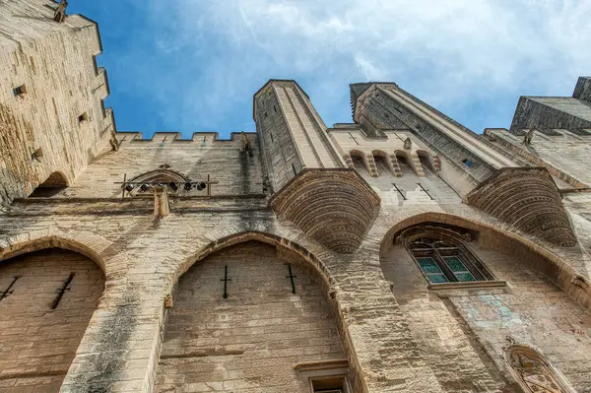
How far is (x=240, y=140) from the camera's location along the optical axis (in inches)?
544

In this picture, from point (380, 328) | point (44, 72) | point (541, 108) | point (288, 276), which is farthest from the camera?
point (541, 108)

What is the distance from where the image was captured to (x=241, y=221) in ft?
24.0

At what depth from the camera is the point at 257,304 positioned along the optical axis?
6.09 meters

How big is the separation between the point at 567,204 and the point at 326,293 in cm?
685

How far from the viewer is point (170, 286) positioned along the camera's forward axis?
18.9 feet

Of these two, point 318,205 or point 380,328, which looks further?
point 318,205

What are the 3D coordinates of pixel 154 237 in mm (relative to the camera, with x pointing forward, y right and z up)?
(6727, -2498, -731)

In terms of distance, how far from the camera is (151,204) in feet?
25.6

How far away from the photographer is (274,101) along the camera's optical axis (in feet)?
45.2

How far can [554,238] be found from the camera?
7230 mm

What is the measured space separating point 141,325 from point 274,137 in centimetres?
745

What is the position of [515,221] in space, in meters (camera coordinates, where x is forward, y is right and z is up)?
(7.77, 4.50, -0.50)

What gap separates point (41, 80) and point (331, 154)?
22.1 feet

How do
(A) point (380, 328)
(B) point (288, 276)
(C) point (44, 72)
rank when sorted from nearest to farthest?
(A) point (380, 328)
(B) point (288, 276)
(C) point (44, 72)

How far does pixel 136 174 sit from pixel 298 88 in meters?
7.61

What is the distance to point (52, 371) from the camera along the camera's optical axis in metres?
4.93

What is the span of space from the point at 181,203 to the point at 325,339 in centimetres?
418

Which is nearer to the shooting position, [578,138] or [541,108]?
[578,138]

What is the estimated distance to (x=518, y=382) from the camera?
16.9 ft

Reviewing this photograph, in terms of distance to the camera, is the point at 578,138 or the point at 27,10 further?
the point at 578,138

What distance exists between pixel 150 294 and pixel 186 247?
1.19 meters

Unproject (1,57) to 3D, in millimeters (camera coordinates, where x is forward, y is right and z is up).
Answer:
(6824, -5271, 2490)
